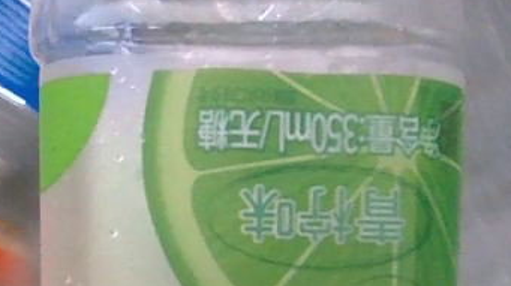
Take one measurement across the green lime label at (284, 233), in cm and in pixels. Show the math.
Physical span ~ 3.4 cm
Edge pixels: (157, 229), (458, 240)
Span in pixels = sqrt((458 - 157)**2 + (240 - 229)**2) = 301 px
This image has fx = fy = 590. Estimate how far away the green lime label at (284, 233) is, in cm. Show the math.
Depth = focal length * physical span / span in pixels = 590 * 3.4 / 301 = 6.7 cm
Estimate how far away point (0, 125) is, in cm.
24.3
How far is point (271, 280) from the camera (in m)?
0.06
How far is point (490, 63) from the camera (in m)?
0.22
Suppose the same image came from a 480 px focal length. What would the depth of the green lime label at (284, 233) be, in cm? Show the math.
Depth = focal length * physical span / span in pixels = 480 * 3.4 / 301 = 5.4 cm
